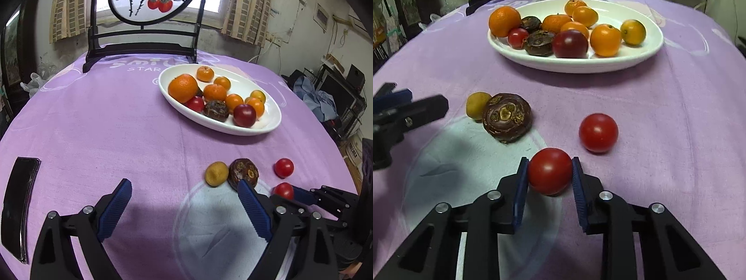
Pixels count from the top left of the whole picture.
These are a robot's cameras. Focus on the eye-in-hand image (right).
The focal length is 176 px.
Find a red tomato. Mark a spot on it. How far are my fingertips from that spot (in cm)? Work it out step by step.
Where the fingertips would meet: pixel (552, 166), depth: about 12.9 cm
Red tomato: pixel (599, 133), depth: about 11.6 cm
Ahead = object depth - fingertip depth = 11.6 - 12.9 = -1.3 cm
Right of the fingertips: about 3.2 cm
Down from the fingertips: about -2.6 cm
Distance = sqrt(ahead^2 + right^2 + down^2) = sqrt((-1.3)^2 + 3.2^2 + (-2.6)^2) = 4.3 cm
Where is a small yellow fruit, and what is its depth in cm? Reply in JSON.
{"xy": [478, 106], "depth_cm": 14.9}
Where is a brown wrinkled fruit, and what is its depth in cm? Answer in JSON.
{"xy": [506, 117], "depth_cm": 13.8}
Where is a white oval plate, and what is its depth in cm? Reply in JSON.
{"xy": [643, 56], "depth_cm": 14.8}
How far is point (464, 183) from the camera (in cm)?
12.4
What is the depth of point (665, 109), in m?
0.149
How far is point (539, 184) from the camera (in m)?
0.105
